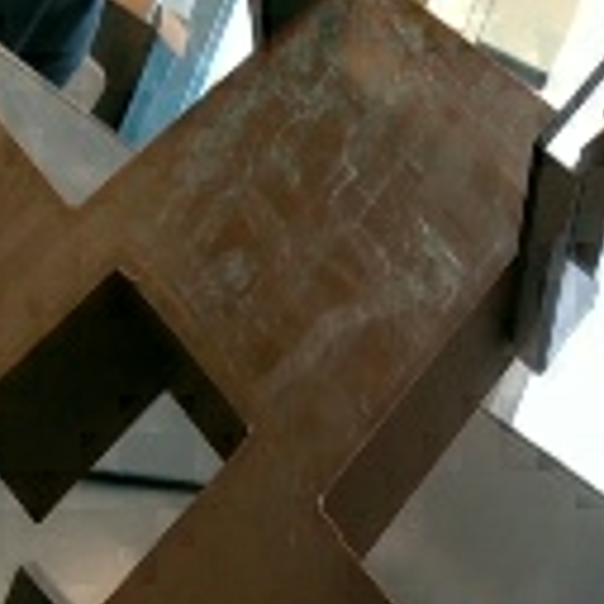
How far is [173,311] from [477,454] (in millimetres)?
523

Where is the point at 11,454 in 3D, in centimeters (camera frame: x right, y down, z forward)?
(-4.6, 1.8, 12.1)

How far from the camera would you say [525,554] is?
566 mm

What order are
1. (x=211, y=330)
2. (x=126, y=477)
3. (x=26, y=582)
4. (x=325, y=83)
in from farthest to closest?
(x=126, y=477) > (x=26, y=582) > (x=325, y=83) > (x=211, y=330)

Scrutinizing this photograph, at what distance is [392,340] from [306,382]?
1.3 cm

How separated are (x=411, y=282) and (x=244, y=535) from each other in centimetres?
3.7

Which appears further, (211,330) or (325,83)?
(325,83)

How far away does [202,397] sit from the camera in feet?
0.375

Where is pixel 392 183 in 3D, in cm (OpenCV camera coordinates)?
(1.5, -1.4, 11.9)

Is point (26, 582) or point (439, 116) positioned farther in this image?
point (26, 582)

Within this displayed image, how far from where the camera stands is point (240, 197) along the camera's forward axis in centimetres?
12.1

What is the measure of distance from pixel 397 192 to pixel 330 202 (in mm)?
11

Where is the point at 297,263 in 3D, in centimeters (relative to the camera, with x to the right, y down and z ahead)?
(0.0, -0.4, 11.4)

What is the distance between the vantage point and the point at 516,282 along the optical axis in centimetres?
11.4

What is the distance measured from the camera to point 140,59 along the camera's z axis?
8.925 feet

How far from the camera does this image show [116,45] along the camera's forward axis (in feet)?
8.966

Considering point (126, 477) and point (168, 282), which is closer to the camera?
point (168, 282)

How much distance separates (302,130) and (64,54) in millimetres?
872

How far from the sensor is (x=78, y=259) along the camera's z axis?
0.391 ft

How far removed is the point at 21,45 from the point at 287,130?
2.743 ft

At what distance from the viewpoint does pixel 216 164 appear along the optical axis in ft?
0.410

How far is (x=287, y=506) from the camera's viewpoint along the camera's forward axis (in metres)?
0.096

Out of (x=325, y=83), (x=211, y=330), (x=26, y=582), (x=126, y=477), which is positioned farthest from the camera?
(x=126, y=477)
